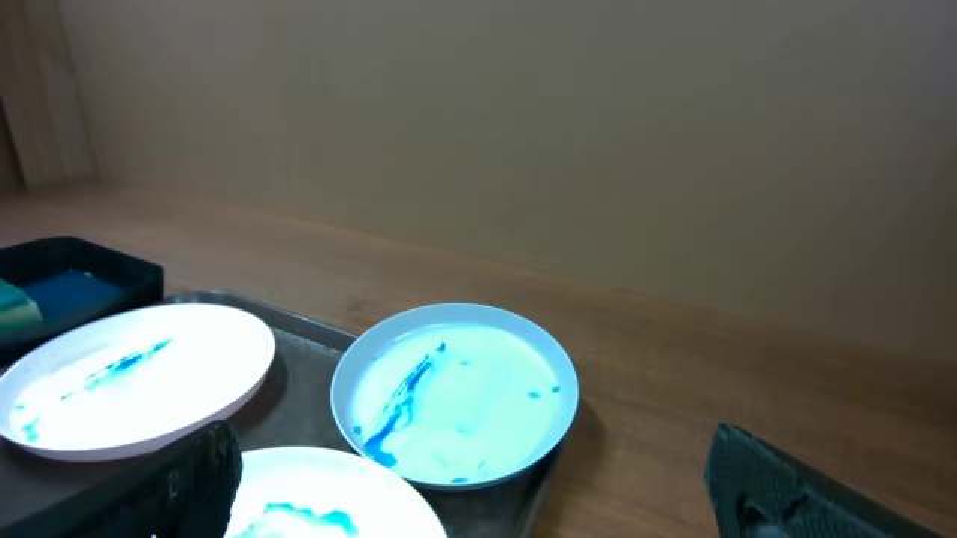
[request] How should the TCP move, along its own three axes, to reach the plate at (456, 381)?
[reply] 1.6 centimeters to the left, 17.3 centimeters down, 24.3 centimeters forward
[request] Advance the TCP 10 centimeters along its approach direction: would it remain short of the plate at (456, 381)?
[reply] yes
